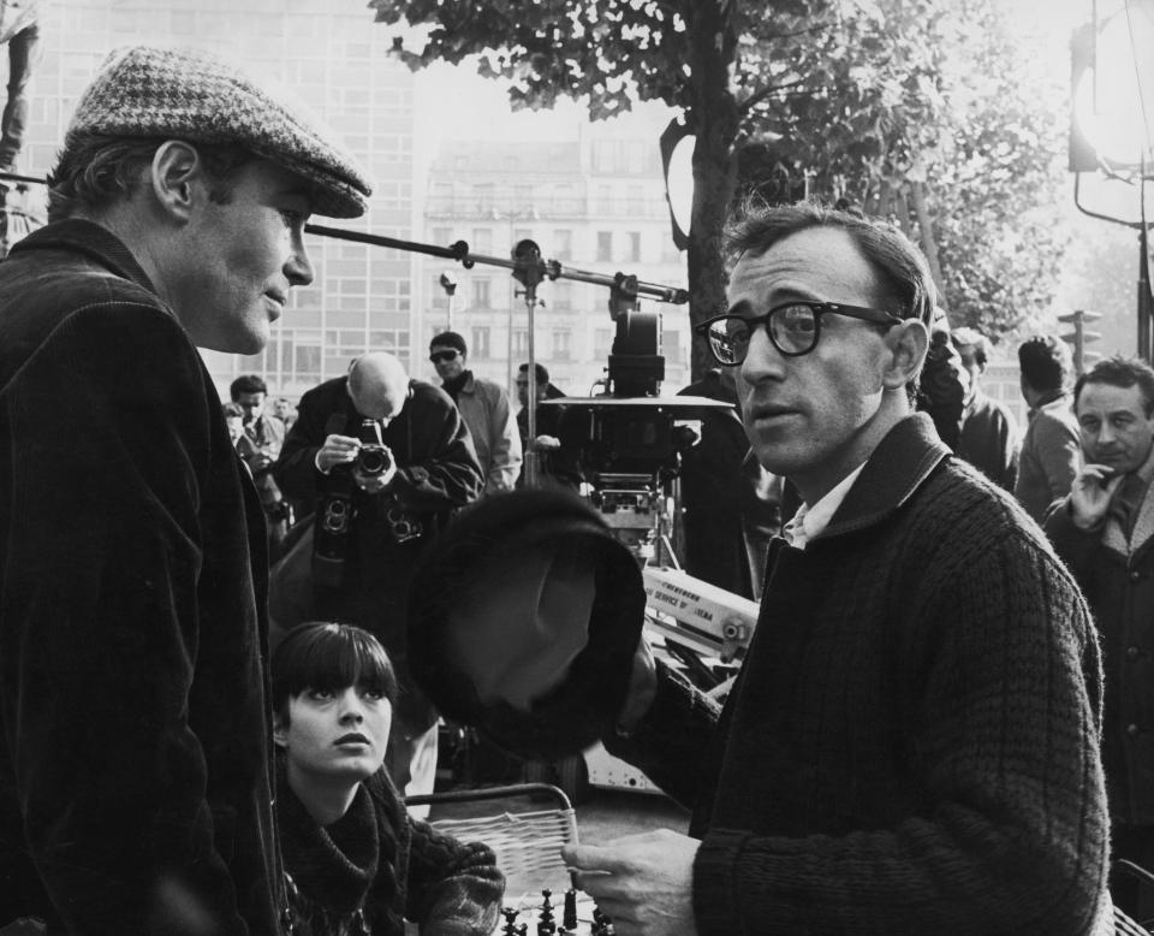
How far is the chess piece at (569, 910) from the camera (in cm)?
292.4
